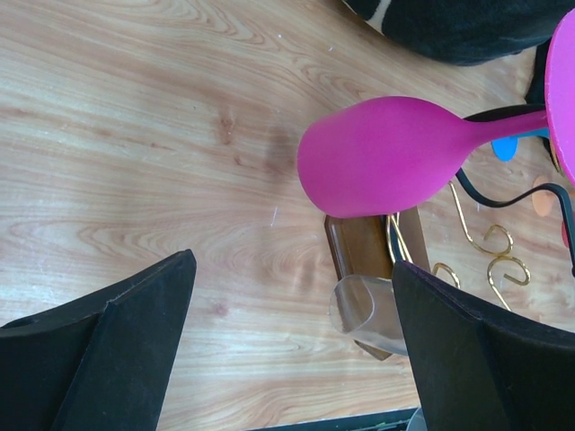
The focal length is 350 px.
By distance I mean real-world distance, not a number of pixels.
Checking: how far is pixel <540, 88> from pixel <522, 342>?

0.692 metres

Depth of pixel <428, 262> from the viewer?

0.458 metres

Pixel <540, 88> vs pixel <455, 83>: is the first one farther from the camera?

yep

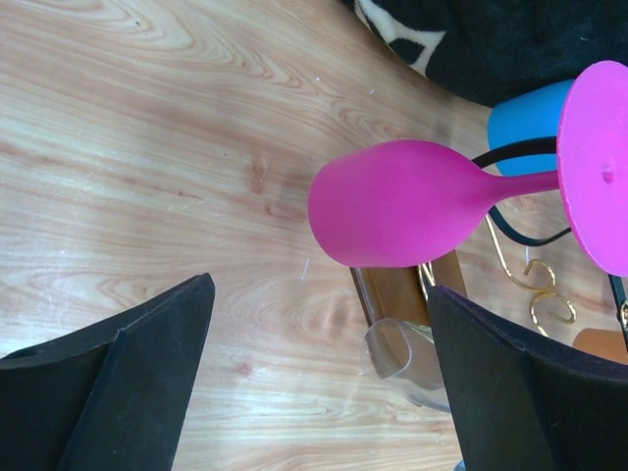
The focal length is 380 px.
Checking: how far is pixel <273, 401> from pixel <518, 152>?

0.288 metres

Depth of pixel <519, 74> from the viewer?

0.323 metres

Pixel <606, 325> vs pixel <273, 401>: is the first one farther from the camera?

yep

